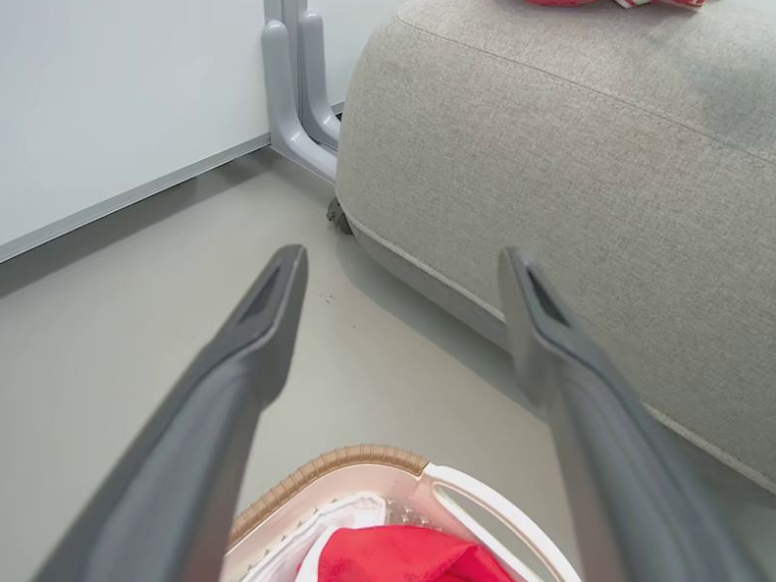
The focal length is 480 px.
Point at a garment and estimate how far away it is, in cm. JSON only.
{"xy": [382, 563], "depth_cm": 30.3}
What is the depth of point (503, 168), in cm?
39.8
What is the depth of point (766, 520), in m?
0.452
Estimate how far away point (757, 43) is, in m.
0.364
